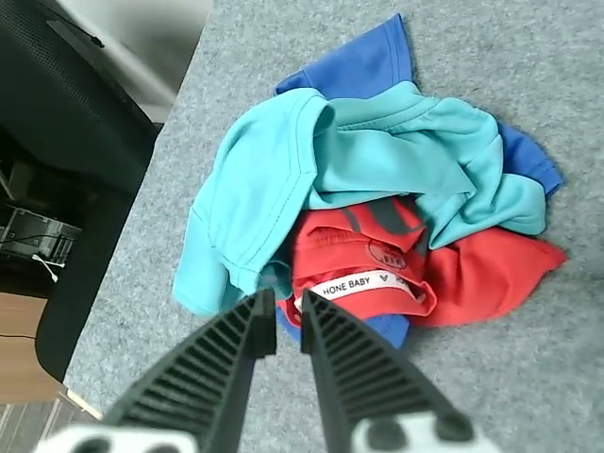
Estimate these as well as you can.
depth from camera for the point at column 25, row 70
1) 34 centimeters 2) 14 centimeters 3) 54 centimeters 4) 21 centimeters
3
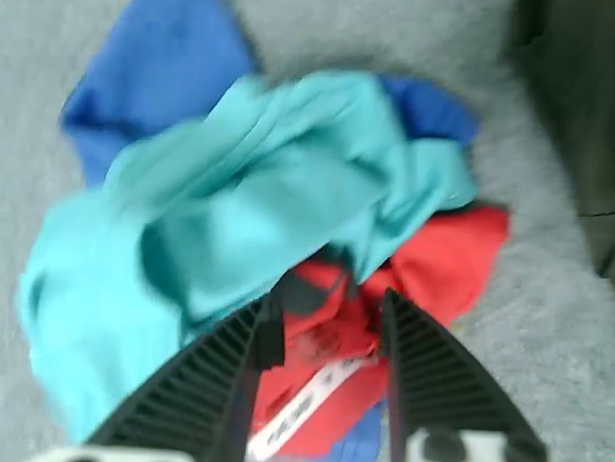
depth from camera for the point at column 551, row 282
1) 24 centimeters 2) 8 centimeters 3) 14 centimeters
1
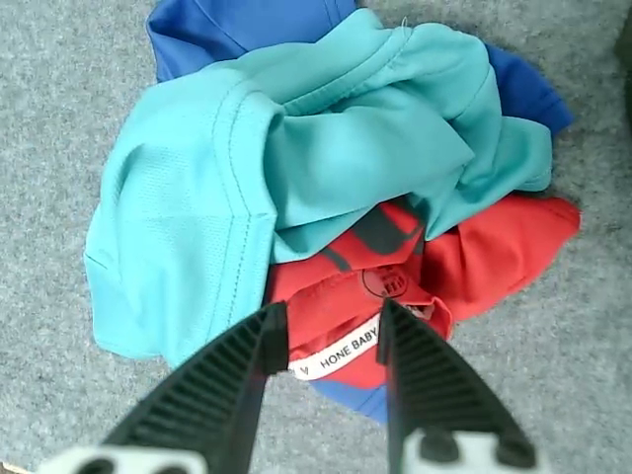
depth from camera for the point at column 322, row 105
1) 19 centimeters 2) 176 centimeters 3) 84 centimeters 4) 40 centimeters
1
